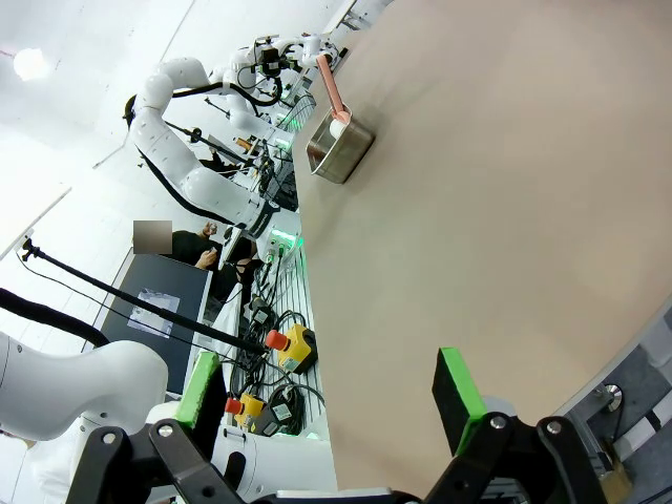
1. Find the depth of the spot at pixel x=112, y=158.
About 372.4 cm
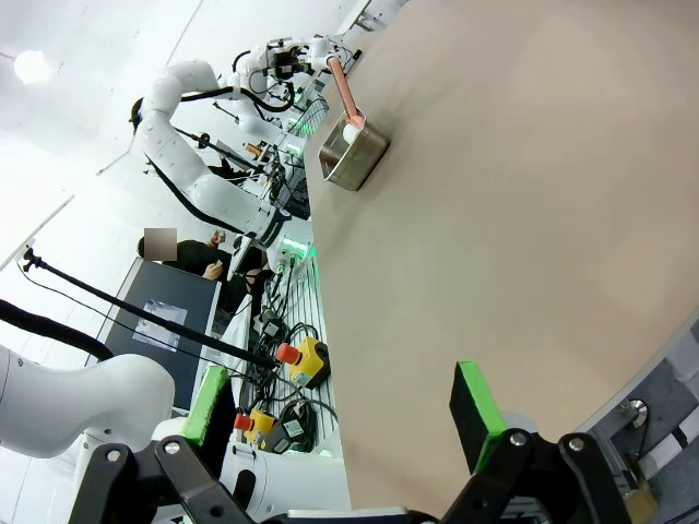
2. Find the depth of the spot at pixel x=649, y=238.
About 19.3 cm
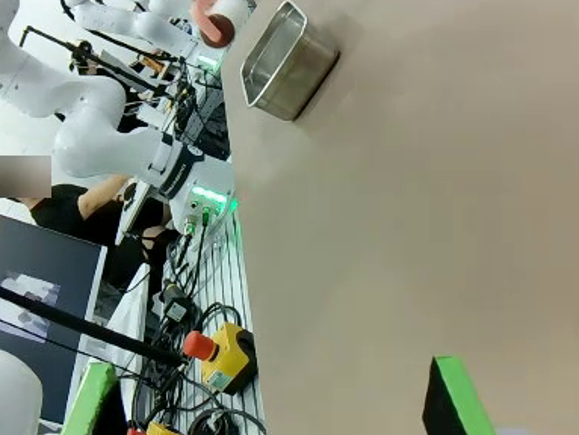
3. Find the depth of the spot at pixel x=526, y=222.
About 28.1 cm
